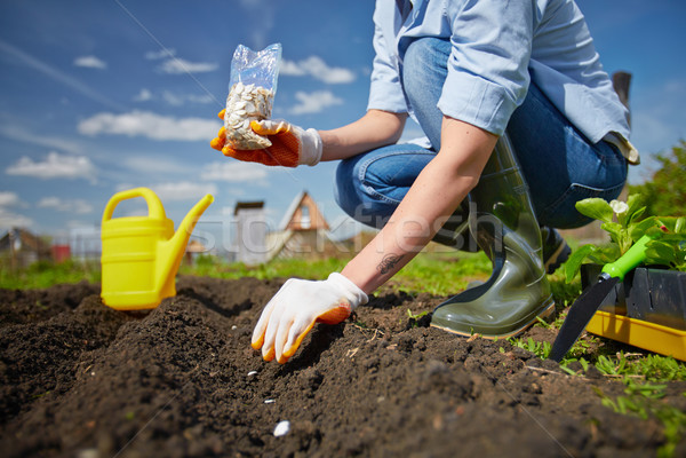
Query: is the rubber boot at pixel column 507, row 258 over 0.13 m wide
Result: nope
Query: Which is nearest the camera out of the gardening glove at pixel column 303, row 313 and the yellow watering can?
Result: the gardening glove
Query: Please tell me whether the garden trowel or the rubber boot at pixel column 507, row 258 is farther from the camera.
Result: the rubber boot
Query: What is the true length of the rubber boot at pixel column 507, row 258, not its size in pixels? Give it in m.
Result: 0.361 m
